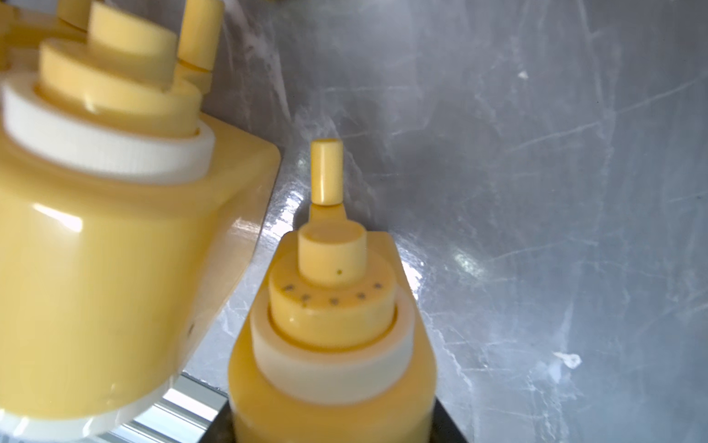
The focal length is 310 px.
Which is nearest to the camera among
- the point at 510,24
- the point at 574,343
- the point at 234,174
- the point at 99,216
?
the point at 99,216

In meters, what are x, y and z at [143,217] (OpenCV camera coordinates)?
(-0.037, -0.001, 0.052)

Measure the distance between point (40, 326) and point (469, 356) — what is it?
0.163 meters

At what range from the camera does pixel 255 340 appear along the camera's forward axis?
5.9 cm

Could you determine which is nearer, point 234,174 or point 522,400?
point 234,174

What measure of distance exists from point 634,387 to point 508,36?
0.554 feet

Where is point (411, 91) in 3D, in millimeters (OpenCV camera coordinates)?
(21, -45, 117)

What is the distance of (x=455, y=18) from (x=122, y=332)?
0.421ft

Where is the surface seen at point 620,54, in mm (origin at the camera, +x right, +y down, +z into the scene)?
(91, -53, 112)

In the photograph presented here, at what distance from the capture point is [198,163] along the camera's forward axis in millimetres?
64

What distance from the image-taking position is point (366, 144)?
0.406 feet

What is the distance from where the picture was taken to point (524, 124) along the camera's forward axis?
0.395 ft

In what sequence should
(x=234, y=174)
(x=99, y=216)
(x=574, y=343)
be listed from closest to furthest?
(x=99, y=216) < (x=234, y=174) < (x=574, y=343)

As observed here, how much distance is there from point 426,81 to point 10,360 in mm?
132

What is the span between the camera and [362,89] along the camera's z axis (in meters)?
0.117

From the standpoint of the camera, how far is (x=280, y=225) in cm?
13.6

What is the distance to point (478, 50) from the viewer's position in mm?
112

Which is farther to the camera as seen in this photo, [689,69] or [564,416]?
[564,416]

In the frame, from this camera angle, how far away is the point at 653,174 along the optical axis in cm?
12.6

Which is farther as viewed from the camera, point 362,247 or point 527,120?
point 527,120

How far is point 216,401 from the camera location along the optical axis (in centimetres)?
17.9

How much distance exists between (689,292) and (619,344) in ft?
0.111

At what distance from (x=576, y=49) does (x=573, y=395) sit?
0.500 ft
